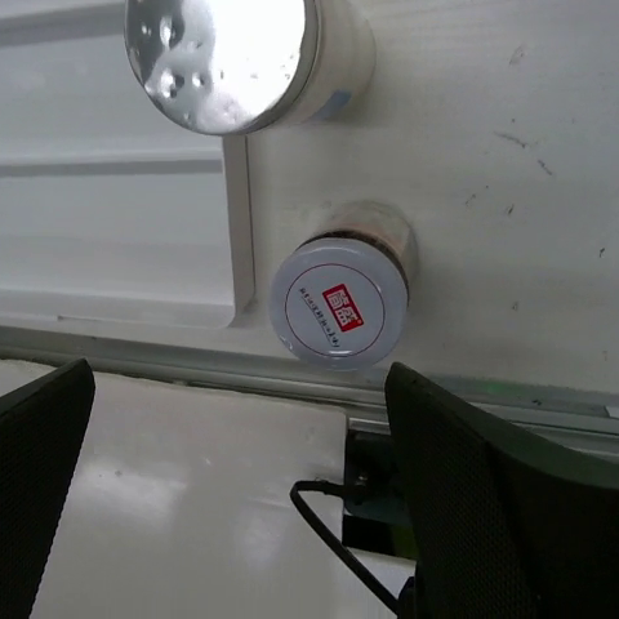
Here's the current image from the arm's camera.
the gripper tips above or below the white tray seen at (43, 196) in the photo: below
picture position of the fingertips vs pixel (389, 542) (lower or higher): higher
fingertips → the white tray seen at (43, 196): 27.4 cm
